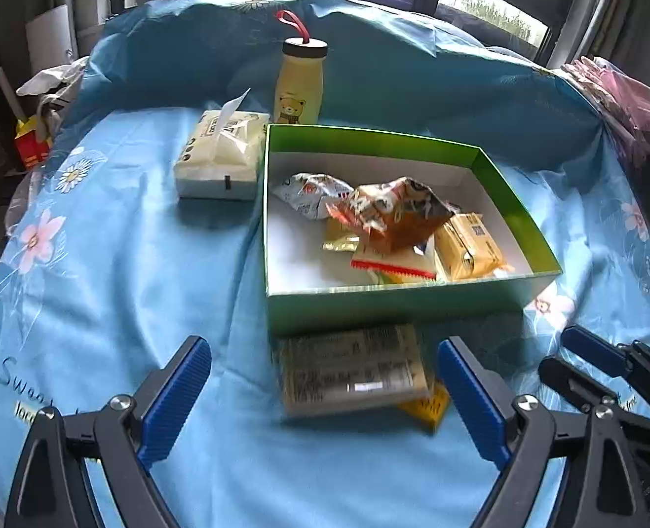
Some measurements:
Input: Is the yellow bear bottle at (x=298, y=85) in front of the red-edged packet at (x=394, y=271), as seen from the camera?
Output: Nope
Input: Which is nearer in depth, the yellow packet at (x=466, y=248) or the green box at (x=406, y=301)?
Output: green box
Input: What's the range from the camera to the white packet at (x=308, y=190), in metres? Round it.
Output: 0.27
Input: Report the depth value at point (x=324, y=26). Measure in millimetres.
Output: 404
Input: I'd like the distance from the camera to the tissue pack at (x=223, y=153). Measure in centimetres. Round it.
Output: 28
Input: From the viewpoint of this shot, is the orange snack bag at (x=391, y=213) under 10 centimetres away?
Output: Nope
